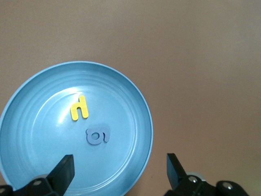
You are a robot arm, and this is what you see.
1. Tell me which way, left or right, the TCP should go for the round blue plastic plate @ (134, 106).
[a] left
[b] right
b
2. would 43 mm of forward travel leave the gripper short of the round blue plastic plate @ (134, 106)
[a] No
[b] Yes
b
